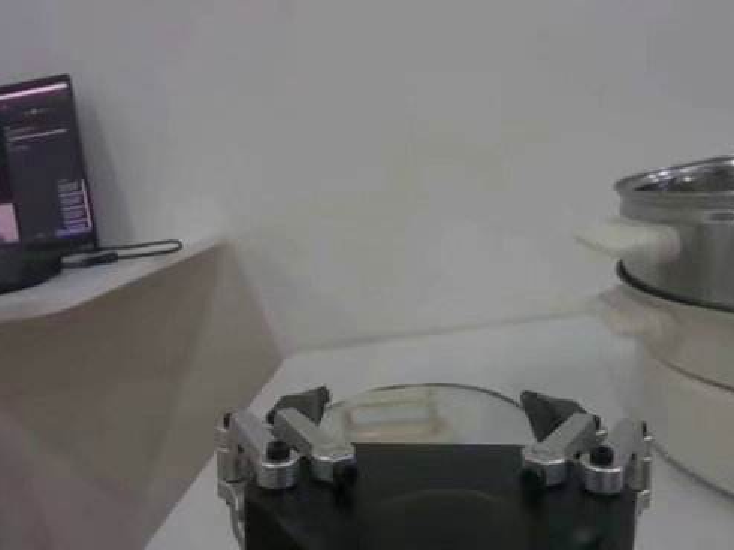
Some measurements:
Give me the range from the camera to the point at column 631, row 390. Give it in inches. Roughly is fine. 19 in or so.
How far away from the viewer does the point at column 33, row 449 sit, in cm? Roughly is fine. Around 96 cm.
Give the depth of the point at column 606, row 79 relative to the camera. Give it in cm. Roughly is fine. It's roughly 65 cm from the lens.
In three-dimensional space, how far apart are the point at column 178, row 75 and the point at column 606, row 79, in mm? That's roughly 613 mm.
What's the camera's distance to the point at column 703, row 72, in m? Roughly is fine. Approximately 0.62 m.
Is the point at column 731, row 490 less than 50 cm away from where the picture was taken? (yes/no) Yes.
